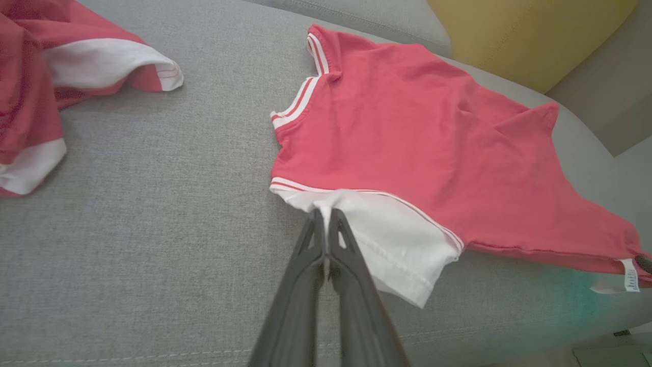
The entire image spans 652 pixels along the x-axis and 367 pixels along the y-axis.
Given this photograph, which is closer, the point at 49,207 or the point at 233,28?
the point at 49,207

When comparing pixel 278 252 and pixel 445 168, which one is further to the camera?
pixel 445 168

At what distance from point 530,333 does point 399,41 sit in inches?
24.67

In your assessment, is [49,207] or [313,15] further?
[313,15]

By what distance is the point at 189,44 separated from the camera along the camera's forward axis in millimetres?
266

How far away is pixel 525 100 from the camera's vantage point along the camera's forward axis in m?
0.483

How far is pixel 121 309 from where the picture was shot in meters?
0.149

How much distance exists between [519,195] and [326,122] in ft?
0.769

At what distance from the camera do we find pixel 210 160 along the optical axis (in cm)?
20.3

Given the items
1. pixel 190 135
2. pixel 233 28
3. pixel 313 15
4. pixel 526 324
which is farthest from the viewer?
pixel 313 15

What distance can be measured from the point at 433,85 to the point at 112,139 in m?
0.351

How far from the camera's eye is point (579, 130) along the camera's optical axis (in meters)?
0.499

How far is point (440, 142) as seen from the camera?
0.272m

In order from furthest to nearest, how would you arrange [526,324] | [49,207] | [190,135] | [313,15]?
1. [313,15]
2. [526,324]
3. [190,135]
4. [49,207]

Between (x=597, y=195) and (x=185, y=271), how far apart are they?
1.861ft

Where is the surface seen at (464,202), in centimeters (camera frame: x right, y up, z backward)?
(13.8, -0.7, -24.7)

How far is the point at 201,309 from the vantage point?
0.163 m

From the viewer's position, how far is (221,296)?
169 millimetres

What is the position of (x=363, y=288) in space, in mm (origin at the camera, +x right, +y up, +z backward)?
(10, -26, -68)

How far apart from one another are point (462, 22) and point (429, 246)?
0.809 metres

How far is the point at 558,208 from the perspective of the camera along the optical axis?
11.32 inches

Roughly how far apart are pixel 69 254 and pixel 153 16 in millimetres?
284

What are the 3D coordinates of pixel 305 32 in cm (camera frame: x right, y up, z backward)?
(-2.9, 23.4, -35.3)
